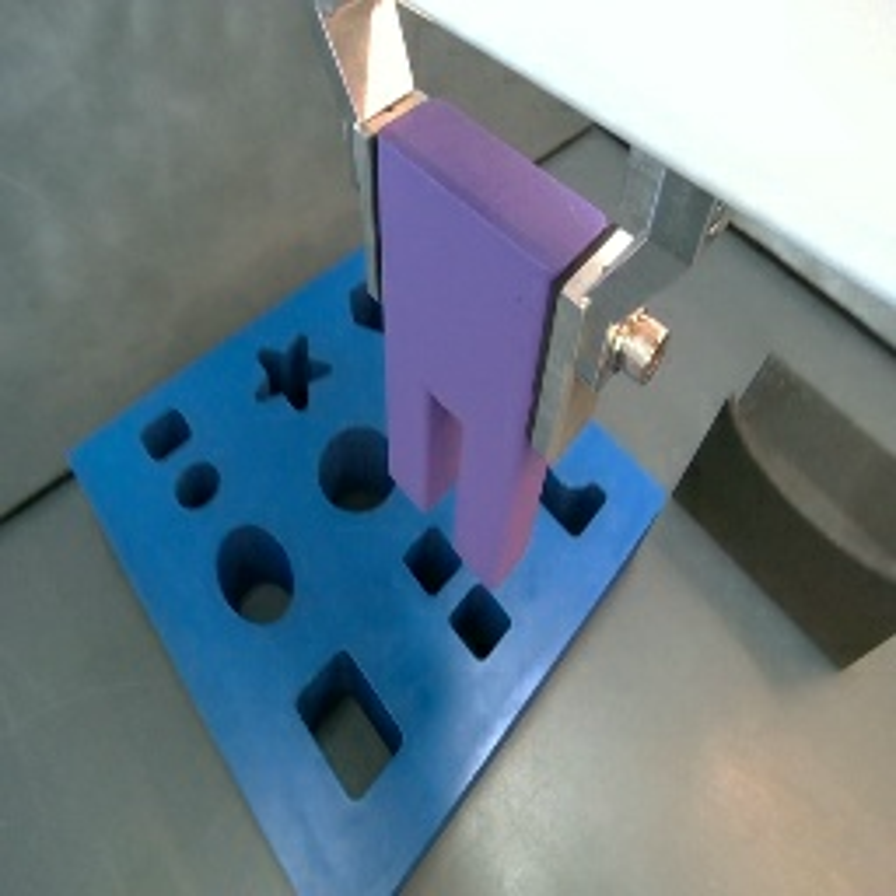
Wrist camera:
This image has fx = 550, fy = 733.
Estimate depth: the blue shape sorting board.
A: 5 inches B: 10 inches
B
